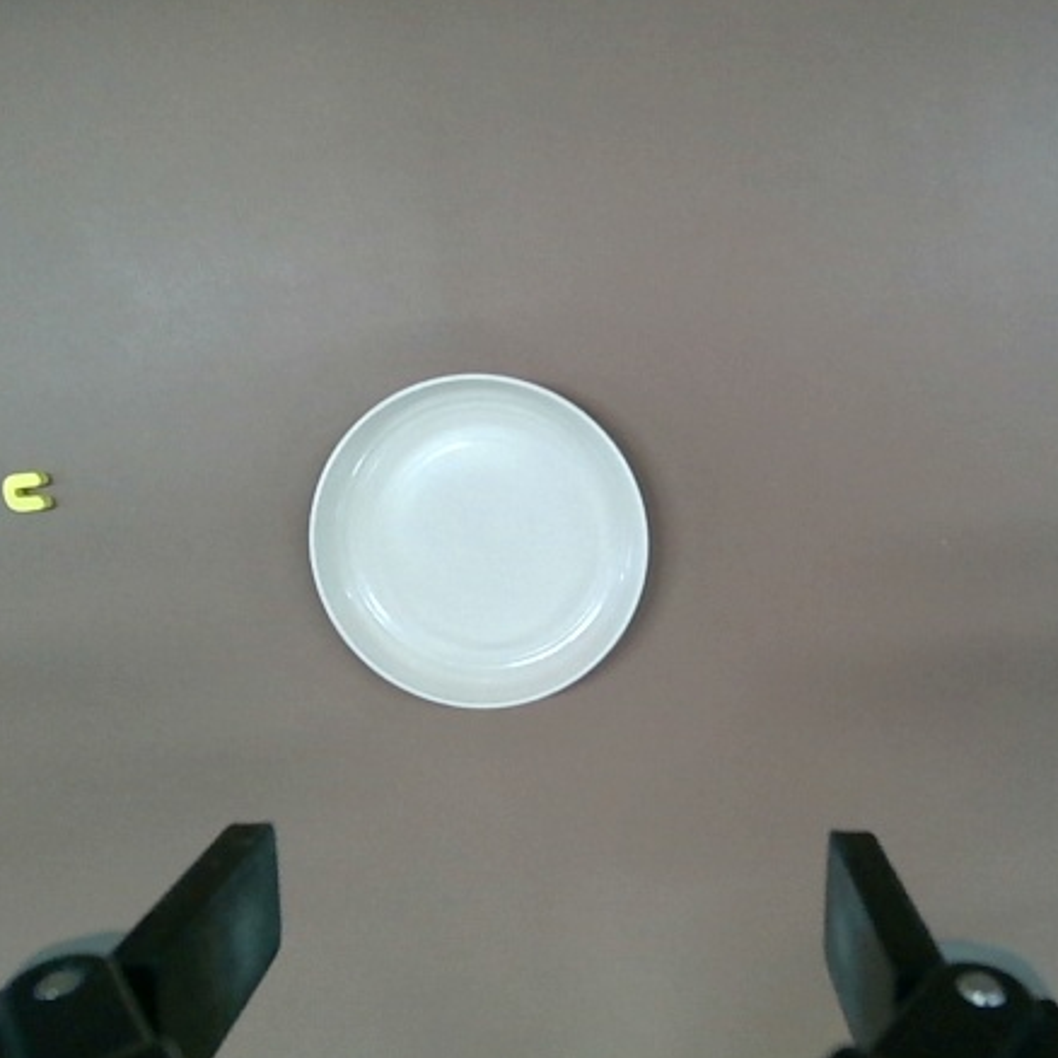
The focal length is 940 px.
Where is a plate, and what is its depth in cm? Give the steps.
Location: (479, 525)
Opposite edges: (310, 541), (646, 541)
Apparent size = 646 - 310 = 336 px
True size ≈ 19.8 cm
Distance = focal length × true size / apparent size = 940 × 19.8 / 336 = 55.4 cm
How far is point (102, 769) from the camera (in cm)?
60.1
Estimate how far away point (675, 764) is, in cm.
59.1
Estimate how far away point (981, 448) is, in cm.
55.7
